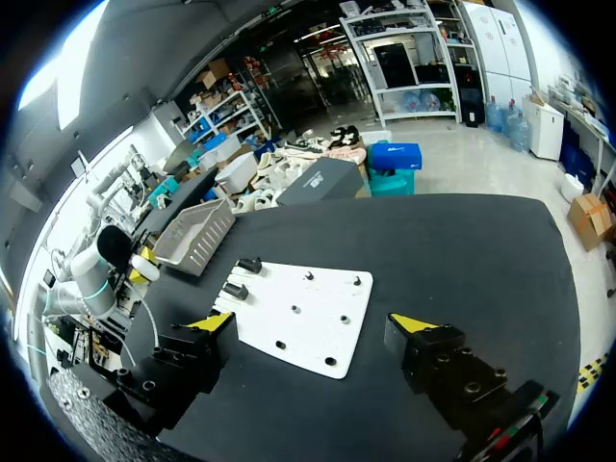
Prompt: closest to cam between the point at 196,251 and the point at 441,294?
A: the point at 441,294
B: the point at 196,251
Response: A

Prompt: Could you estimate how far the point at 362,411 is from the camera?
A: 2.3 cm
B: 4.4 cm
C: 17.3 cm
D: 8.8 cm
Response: C

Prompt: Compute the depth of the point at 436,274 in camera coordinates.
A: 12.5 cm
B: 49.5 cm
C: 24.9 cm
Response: C

